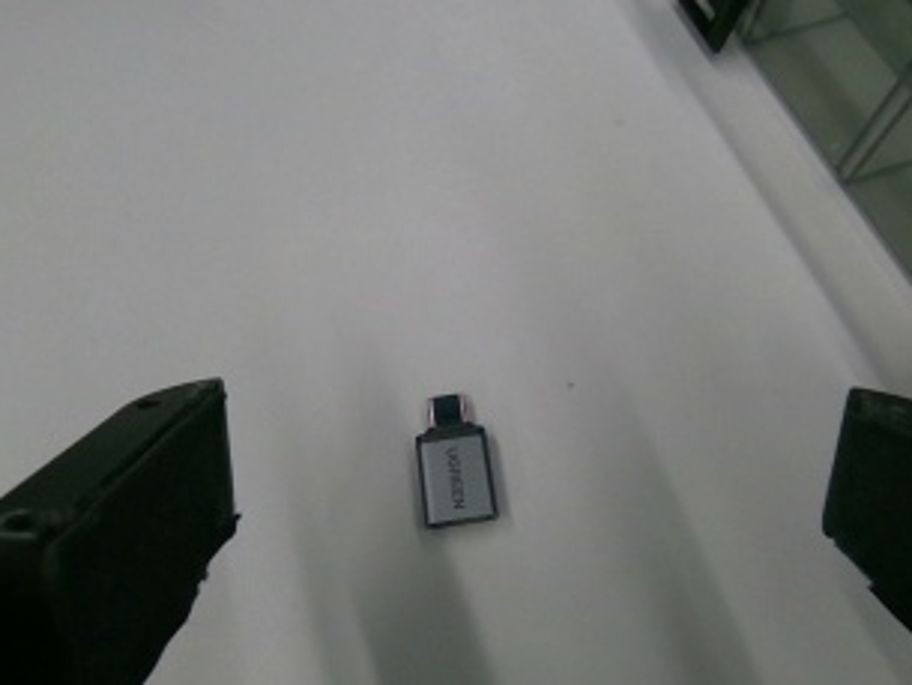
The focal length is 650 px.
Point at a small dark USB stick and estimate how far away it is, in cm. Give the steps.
Position in the image: (453, 450)
Endpoints: (443, 396), (462, 523)
Apparent size = √((462 - 443)² + (523 - 396)²) = 128 px
Actual size ≈ 2.6 cm
Depth = focal length · actual size / apparent size = 650 · 2.6 / 128 = 13.2 cm
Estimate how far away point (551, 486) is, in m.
0.13
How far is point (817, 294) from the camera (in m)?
0.14
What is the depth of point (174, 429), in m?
0.07
